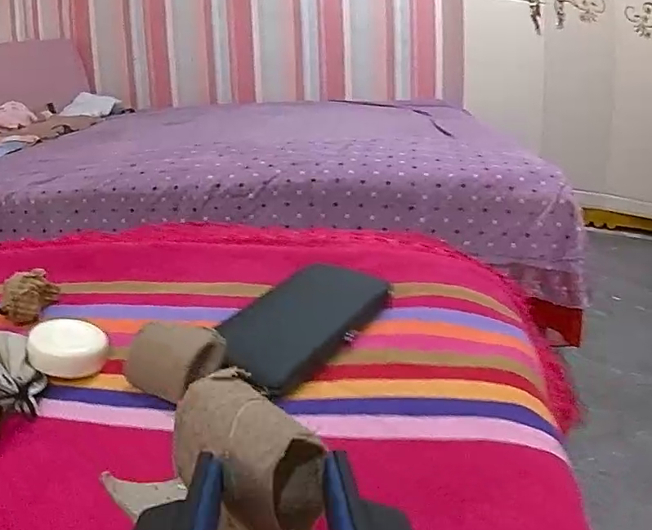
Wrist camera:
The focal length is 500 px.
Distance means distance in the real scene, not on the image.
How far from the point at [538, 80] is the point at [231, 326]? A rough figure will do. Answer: 227 centimetres
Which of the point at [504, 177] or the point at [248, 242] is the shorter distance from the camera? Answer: The point at [248, 242]
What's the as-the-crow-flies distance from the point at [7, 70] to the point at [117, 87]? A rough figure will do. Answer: 84 centimetres
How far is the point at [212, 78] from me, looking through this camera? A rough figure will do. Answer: 282 centimetres
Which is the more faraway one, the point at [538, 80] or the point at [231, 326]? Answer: The point at [538, 80]
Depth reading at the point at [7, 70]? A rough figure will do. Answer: 207 centimetres
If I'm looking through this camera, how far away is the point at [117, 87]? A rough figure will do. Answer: 285 centimetres
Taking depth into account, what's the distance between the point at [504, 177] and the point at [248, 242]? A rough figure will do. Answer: 70 centimetres
